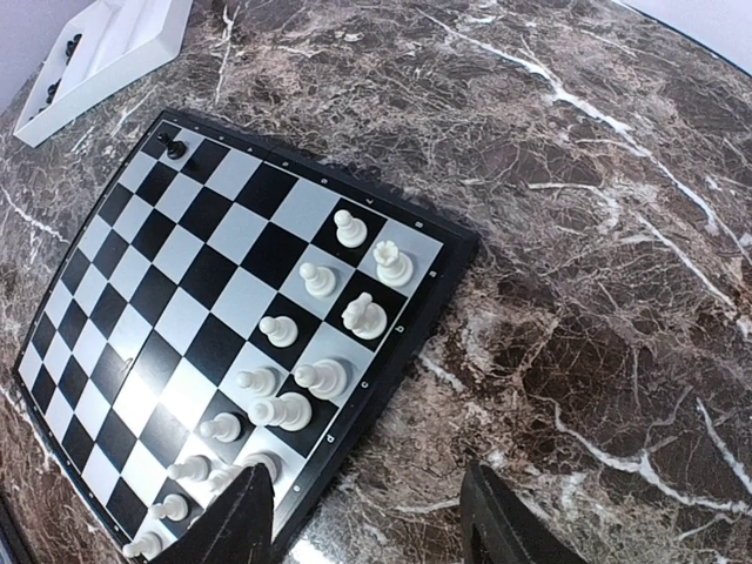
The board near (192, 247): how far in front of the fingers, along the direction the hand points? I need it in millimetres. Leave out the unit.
163
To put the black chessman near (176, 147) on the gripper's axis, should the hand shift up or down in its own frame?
up
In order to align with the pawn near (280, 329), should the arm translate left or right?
left
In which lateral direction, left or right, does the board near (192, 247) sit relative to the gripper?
left
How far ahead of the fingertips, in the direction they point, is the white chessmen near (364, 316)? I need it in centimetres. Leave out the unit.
8.9
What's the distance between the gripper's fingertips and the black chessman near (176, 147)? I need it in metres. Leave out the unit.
0.266
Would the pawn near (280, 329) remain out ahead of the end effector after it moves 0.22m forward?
no
